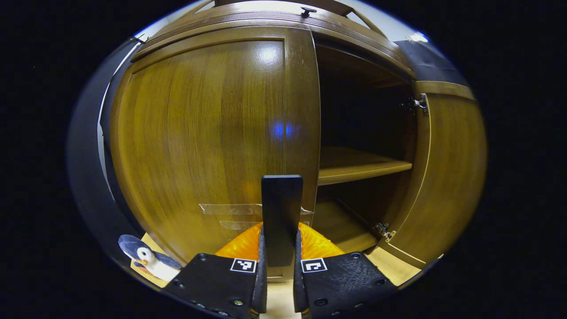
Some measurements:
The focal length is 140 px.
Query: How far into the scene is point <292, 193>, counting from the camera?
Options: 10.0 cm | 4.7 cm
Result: 10.0 cm
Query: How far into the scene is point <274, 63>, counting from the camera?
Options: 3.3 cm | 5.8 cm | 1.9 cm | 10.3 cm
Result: 10.3 cm
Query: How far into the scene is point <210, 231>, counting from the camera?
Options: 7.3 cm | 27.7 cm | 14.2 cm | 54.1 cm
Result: 14.2 cm
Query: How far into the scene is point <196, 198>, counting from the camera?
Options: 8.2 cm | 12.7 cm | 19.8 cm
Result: 12.7 cm
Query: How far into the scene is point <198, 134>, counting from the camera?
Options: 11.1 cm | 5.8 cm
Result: 11.1 cm
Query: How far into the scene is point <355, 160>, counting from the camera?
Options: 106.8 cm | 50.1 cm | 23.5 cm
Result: 23.5 cm
